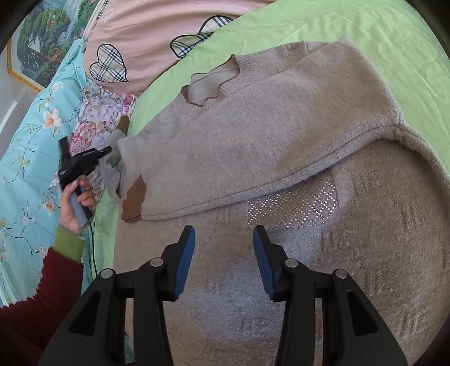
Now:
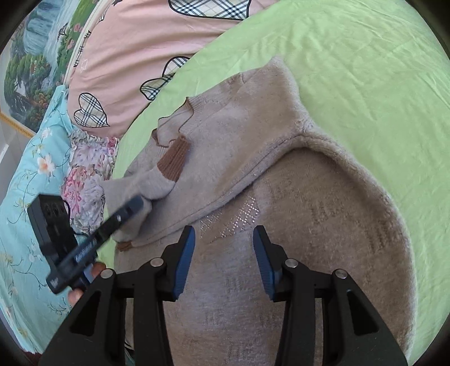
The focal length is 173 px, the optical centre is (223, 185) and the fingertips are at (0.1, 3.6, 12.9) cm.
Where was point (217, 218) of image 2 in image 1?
[275, 203]
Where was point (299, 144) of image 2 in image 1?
[392, 135]
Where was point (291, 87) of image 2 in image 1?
[376, 71]
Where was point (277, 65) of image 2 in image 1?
[352, 44]
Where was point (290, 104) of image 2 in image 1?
[381, 89]
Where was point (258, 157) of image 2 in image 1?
[347, 137]
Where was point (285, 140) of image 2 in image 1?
[380, 126]
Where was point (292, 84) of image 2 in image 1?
[376, 69]
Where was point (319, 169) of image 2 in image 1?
[408, 170]
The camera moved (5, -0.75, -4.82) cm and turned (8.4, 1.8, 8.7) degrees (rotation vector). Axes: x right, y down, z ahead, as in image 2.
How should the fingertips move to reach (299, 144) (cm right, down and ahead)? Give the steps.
Same point in image 1: (392, 135)
Lens distortion: too large to triangulate
Estimated depth ≈ 13.1 cm
Right of the camera ≈ 6.4 cm
Down from the camera ≈ -3.4 cm
Offset = (right, down, depth) − fingertips = (6.4, -3.4, 13.1) − (0.1, 3.6, 12.9) = (6.3, -7.0, 0.2) cm
Between the fingers? no
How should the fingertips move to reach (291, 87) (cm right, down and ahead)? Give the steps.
Same point in image 1: (376, 71)
Lens distortion: too large to triangulate
Estimated depth ≈ 15.8 cm
Right of the camera ≈ 7.5 cm
Down from the camera ≈ -10.8 cm
Offset = (right, down, depth) − fingertips = (7.5, -10.8, 15.8) − (0.1, 3.6, 12.9) = (7.4, -14.4, 2.9) cm
Between the fingers? no
